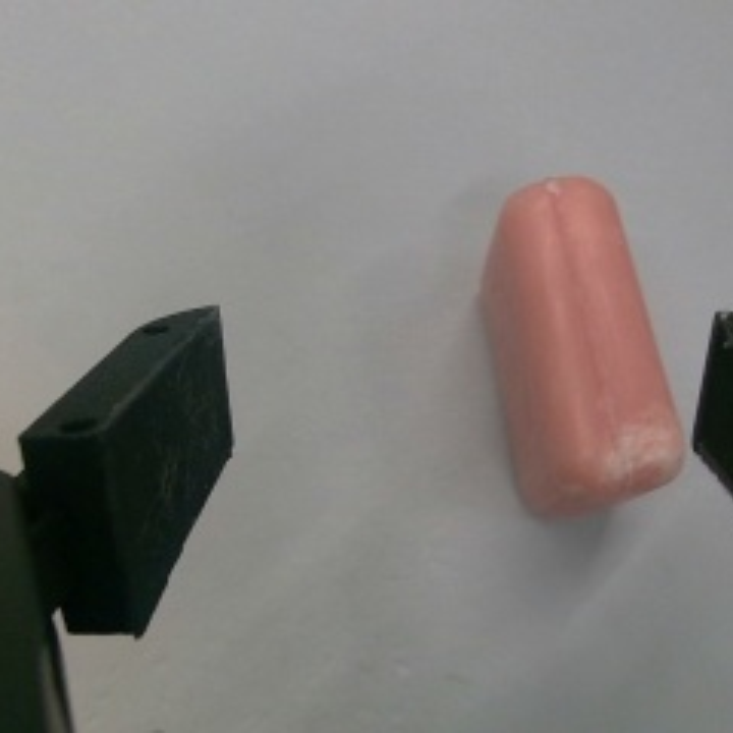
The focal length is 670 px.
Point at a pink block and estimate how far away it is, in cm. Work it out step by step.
Pixel: (572, 368)
Edge pixels: (525, 188), (611, 506)
Apparent size = sqrt((611 - 525)**2 + (506 - 188)**2) = 329 px
Physical size ~ 7.7 cm
Depth = focal length * physical size / apparent size = 670 * 7.7 / 329 = 15.7 cm
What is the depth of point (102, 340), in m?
0.20
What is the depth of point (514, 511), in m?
0.19
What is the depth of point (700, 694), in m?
0.17
